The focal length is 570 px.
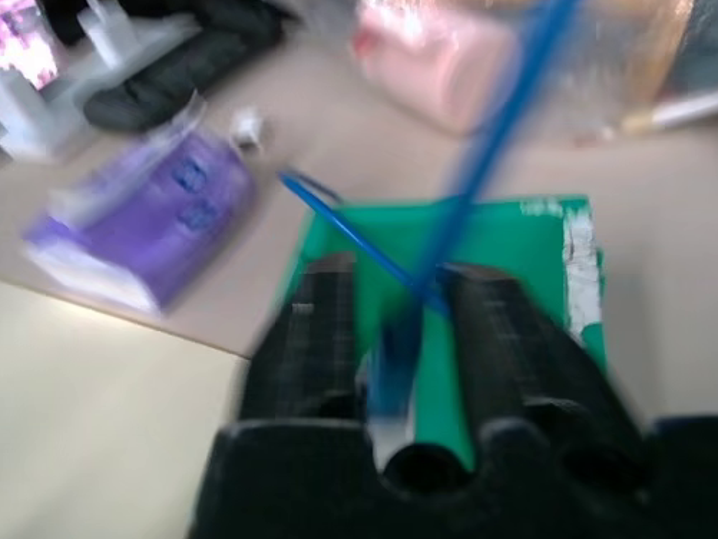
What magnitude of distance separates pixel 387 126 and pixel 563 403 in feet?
1.251

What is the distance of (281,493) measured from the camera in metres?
0.057

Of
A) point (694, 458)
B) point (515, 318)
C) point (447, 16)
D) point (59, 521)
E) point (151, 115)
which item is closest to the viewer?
point (694, 458)

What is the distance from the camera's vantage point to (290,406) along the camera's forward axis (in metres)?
0.072

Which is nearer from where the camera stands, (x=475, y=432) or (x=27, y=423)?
(x=475, y=432)

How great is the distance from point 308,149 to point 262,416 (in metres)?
0.386

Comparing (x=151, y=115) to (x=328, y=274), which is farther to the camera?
(x=151, y=115)

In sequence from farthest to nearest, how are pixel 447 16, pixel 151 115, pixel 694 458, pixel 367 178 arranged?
1. pixel 151 115
2. pixel 367 178
3. pixel 447 16
4. pixel 694 458

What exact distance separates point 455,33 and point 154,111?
279mm

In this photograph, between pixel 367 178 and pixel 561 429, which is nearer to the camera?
pixel 561 429

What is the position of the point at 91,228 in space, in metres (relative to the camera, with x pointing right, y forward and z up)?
(-0.151, 0.318, 0.023)

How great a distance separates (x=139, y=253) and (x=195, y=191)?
0.053m

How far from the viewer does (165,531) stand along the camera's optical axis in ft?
0.821

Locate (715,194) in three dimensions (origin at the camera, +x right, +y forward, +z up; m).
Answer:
(0.198, 0.310, 0.042)

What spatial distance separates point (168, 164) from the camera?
0.344 metres

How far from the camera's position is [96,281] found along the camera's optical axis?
35.2 cm

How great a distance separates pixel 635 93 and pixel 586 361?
27.0 centimetres

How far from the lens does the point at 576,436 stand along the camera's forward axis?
0.071m

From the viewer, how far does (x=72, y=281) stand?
373 millimetres

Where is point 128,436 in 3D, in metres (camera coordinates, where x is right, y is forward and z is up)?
(-0.120, 0.294, -0.087)

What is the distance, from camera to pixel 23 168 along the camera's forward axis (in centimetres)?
56.2

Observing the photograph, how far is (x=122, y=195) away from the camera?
33.2 cm

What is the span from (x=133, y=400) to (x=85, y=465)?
4.0 cm
